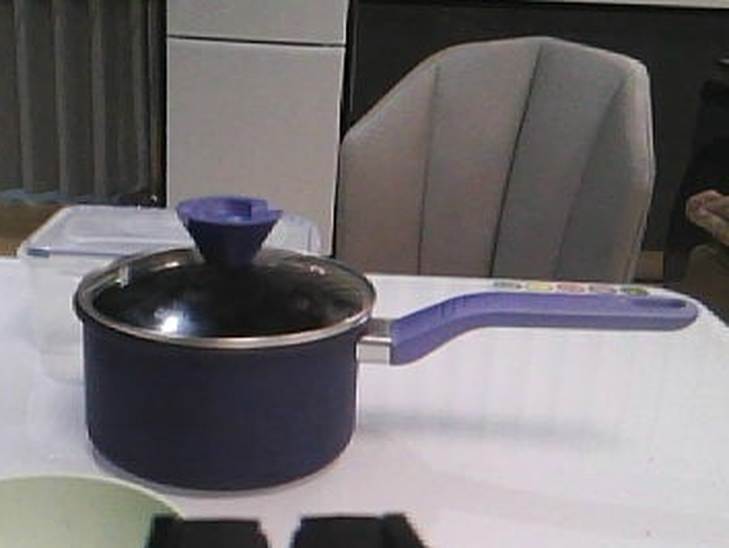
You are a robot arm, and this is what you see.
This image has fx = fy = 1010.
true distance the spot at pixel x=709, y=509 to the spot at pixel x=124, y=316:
339 mm.
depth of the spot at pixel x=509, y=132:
1716 mm.
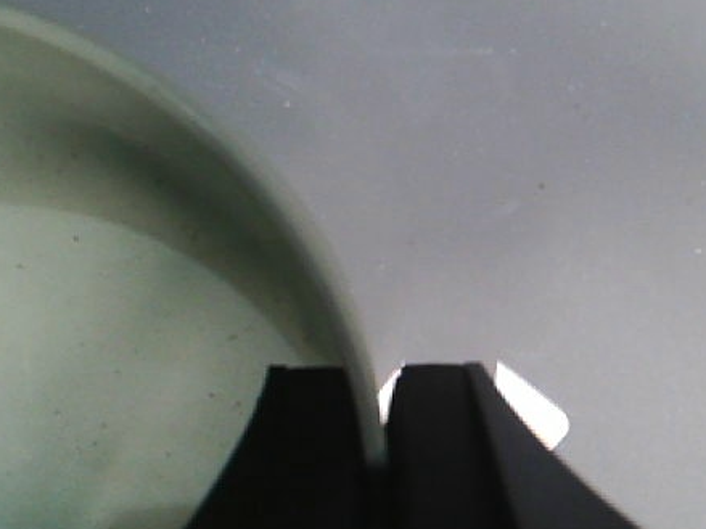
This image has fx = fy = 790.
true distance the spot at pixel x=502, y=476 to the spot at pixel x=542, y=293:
88 mm.
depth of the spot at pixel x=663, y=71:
156 mm.
